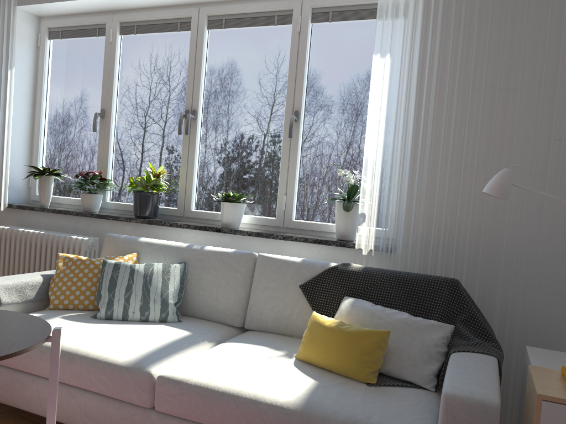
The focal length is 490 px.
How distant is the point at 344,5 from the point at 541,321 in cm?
210

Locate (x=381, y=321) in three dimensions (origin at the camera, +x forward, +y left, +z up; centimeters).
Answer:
(210, -42, -43)

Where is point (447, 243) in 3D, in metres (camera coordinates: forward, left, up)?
(2.48, -0.84, -0.12)

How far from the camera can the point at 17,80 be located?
383 cm

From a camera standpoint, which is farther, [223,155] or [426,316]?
[223,155]

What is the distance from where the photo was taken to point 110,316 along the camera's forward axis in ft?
8.03

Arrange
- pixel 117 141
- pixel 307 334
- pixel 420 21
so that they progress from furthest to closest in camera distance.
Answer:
pixel 117 141 > pixel 420 21 > pixel 307 334

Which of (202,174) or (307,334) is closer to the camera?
(307,334)

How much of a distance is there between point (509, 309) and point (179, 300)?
1.66 metres

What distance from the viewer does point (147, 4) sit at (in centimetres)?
348

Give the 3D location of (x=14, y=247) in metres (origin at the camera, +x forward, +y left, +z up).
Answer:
(3.48, 1.91, -0.19)

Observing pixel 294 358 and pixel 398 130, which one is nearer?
pixel 294 358

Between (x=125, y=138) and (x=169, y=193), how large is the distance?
1.88ft

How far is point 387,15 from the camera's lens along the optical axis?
2.59 metres

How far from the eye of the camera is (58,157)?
3935 mm

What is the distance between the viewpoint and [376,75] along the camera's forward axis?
2642 millimetres

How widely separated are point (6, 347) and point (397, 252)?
6.07 ft

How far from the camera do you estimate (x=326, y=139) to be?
3.08 metres

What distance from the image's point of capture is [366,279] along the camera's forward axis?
7.79 ft

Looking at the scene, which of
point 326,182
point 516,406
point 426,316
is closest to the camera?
point 426,316

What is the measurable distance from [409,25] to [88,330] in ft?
7.21

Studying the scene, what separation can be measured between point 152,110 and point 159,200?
0.71 m

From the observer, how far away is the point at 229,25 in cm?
332
